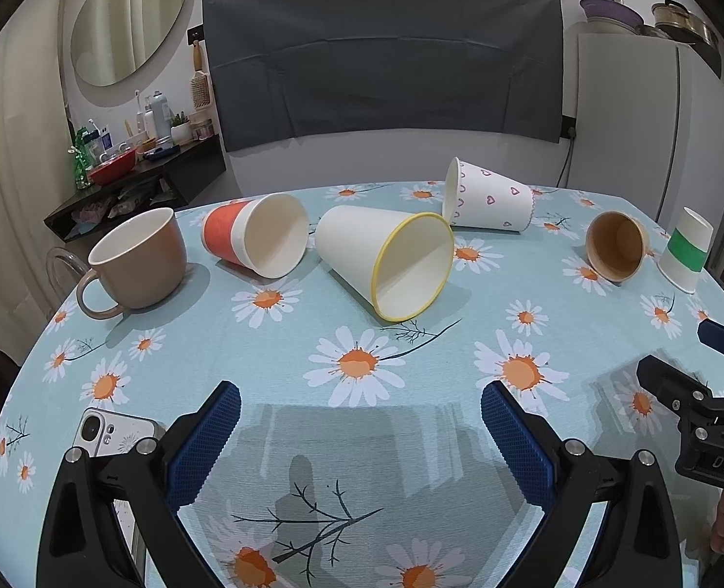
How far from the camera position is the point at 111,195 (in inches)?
24.67

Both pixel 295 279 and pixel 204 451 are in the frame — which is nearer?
pixel 204 451

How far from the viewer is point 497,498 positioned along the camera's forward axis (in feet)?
0.36

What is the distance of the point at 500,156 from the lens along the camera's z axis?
0.87 m

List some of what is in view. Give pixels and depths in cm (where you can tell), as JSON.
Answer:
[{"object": "white phone", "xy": [117, 433], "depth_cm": 12.3}, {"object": "pink-heart cup", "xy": [489, 204], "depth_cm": 26.9}, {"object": "yellow-rimmed white cup", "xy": [389, 263]}, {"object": "brown paper cup", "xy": [616, 246]}, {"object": "green-banded cup", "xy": [686, 256]}, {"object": "tan mug", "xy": [139, 265], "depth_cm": 20.0}]

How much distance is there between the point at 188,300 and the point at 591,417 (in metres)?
0.33

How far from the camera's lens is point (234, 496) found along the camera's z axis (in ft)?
0.38

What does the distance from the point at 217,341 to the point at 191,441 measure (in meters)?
0.14

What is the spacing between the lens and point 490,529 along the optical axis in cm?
9.7

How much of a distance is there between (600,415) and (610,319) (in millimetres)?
102

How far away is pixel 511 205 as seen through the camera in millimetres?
268

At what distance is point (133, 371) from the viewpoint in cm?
17.7

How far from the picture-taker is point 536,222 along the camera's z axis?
322 millimetres

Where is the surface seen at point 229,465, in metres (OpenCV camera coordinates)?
(-0.070, 0.091, 0.129)

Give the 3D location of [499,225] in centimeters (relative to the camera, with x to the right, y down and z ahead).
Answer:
(14.5, -7.3, 28.8)

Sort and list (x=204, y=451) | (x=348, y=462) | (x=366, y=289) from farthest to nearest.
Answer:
(x=366, y=289) → (x=348, y=462) → (x=204, y=451)

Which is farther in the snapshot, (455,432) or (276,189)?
(276,189)

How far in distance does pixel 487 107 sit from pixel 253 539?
106.7 cm
